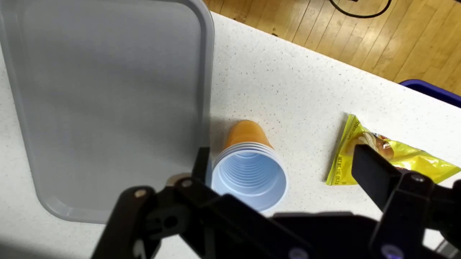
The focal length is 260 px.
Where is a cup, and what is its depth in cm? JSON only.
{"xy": [249, 176], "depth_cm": 38.5}
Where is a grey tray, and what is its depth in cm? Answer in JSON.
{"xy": [109, 58], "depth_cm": 39.5}
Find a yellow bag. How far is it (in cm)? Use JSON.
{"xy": [407, 157], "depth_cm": 42.3}
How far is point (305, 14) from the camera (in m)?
1.130
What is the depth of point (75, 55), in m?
0.395
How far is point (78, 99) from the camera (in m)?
0.420
